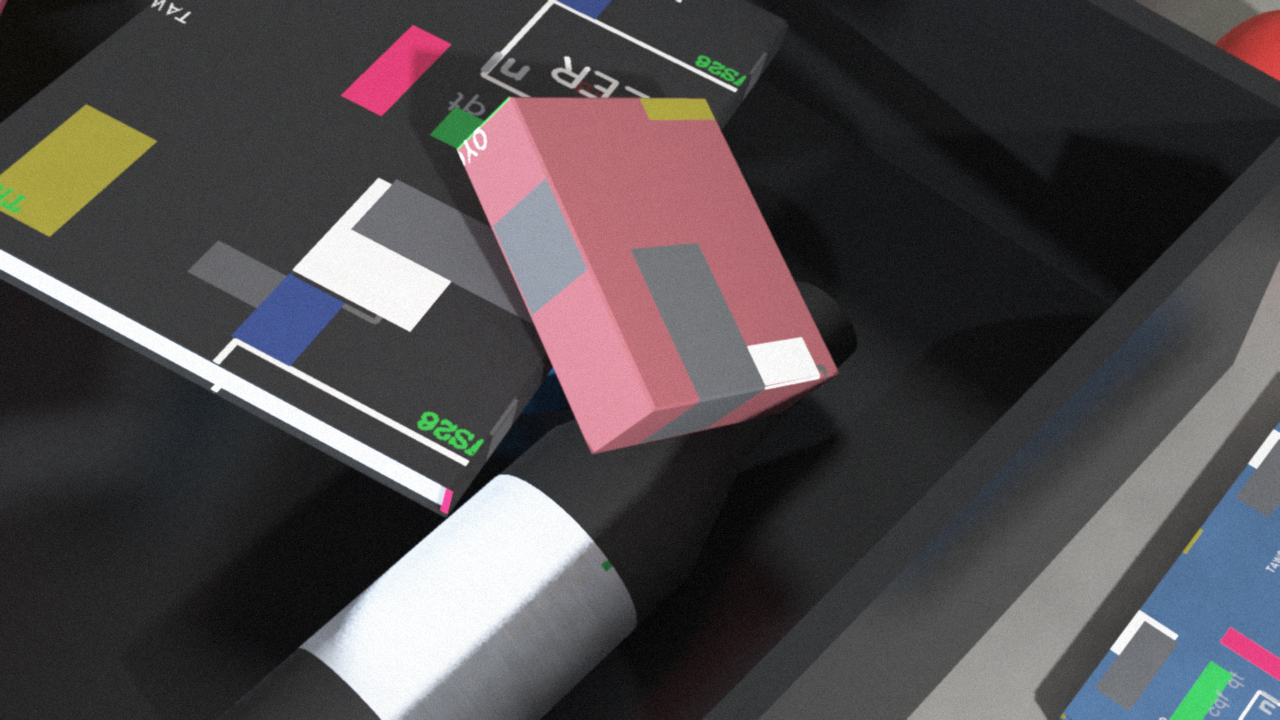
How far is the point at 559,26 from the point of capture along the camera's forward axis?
21.26 inches

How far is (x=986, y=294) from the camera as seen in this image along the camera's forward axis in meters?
0.577

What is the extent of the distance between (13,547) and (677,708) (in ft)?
0.718

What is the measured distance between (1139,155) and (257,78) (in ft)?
0.881

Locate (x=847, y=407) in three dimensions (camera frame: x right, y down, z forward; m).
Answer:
(0.069, 0.016, 0.552)

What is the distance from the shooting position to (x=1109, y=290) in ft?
1.864

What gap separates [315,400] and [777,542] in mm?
169

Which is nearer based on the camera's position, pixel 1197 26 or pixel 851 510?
pixel 851 510

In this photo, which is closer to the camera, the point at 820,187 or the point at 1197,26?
the point at 820,187

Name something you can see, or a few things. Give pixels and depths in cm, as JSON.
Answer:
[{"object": "bottle", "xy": [526, 577], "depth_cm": 45.5}]

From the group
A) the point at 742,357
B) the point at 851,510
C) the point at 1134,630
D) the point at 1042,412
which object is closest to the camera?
the point at 1042,412

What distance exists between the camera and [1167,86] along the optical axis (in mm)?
490

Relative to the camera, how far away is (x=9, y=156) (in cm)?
44.9

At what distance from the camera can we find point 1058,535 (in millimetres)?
504

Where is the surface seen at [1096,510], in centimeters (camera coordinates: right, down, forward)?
(14.4, 4.7, 52.7)

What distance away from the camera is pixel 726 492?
1.642 feet

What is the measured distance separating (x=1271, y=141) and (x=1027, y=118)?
0.089 m

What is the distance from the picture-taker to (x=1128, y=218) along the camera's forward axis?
0.538 m
